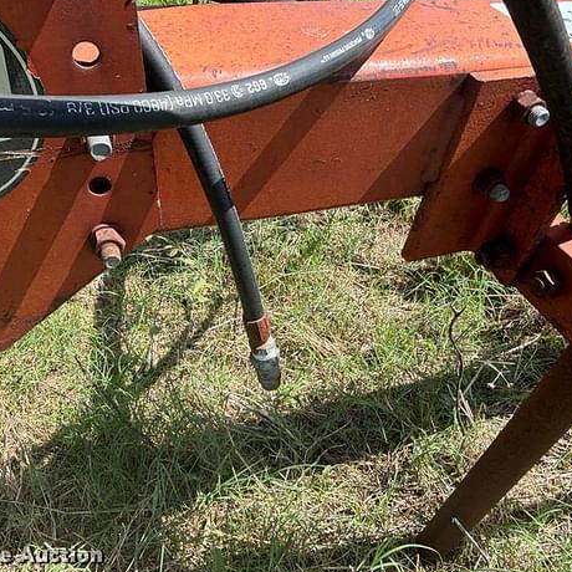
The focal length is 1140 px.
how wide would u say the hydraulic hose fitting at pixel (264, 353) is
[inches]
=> It measures about 1.0 inches.
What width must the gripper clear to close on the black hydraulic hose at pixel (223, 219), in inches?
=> 0.7 inches, roughly.
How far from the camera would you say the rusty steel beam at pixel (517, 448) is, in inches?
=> It's about 52.4 inches away.
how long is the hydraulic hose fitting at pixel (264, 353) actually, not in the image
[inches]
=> It measures roughly 2.7 inches.
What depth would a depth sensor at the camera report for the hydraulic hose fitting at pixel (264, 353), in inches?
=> 42.8 inches.
